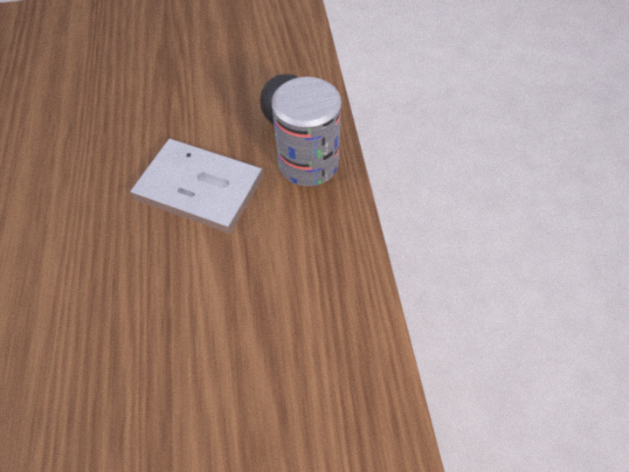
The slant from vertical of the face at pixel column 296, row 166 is 0°.
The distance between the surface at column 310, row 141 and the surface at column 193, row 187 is 15 centimetres.
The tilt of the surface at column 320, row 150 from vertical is 0°.
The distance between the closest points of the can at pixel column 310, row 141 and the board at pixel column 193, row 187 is 2 centimetres.
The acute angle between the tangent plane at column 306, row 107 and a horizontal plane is 0°.
